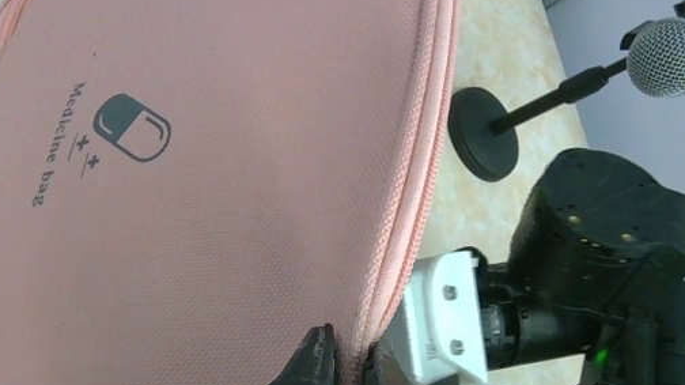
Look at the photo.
The straight-line distance between the gripper tips and the medicine kit near (209, 219) is 56 mm.
